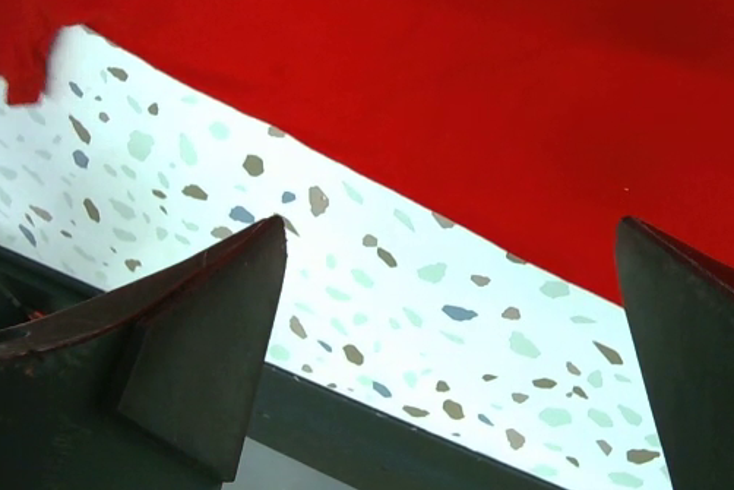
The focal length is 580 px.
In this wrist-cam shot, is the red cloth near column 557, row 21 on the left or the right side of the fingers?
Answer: I'd say right.
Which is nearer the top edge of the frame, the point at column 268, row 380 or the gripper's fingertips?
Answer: The gripper's fingertips are closer to the top edge than the point at column 268, row 380.
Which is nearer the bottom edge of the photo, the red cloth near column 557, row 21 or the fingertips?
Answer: The fingertips are nearer the bottom of the photo than the red cloth near column 557, row 21.
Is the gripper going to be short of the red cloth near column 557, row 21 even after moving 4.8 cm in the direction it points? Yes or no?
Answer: Yes
